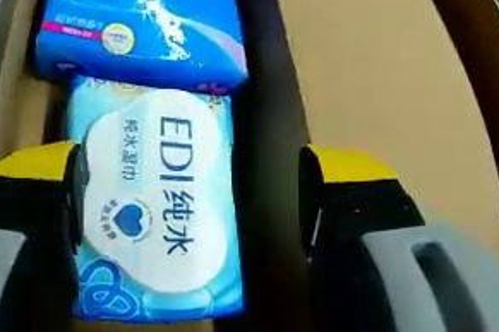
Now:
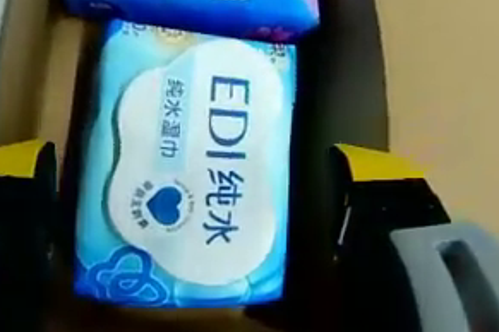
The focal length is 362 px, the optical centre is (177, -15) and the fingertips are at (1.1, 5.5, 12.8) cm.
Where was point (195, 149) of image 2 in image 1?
[151, 174]
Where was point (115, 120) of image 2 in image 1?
[83, 152]
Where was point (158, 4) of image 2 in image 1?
[115, 63]
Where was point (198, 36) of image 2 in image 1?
[147, 88]
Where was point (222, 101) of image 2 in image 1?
[170, 136]
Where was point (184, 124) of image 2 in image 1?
[140, 153]
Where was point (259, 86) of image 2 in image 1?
[200, 124]
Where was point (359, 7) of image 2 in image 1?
[280, 65]
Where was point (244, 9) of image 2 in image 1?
[185, 67]
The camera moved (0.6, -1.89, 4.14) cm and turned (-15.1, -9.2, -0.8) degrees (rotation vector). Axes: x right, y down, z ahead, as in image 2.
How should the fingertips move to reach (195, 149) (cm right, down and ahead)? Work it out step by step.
Same point in image 1: (151, 174)
Lens distortion: too large to triangulate
Estimated depth ≈ 13.6 cm
Right of the camera ≈ 0.7 cm
Down from the camera ≈ 6.7 cm
From the fingertips = (right, down, depth) - fingertips = (0.7, 6.7, 13.6) - (1.1, 5.5, 12.8) = (-0.4, 1.2, 0.8) cm
If I closed now, would that point be between the fingertips? maybe
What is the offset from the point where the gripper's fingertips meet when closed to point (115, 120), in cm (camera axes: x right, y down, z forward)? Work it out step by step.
Same point in image 1: (83, 152)
Lens distortion: too large to triangulate
Estimated depth ≈ 14.0 cm
Right of the camera ≈ -2.5 cm
Down from the camera ≈ 5.6 cm
From the fingertips = (right, down, depth) - fingertips = (-2.5, 5.6, 14.0) - (1.1, 5.5, 12.8) = (-3.6, 0.1, 1.2) cm
If I closed now, would that point be between the fingertips? maybe
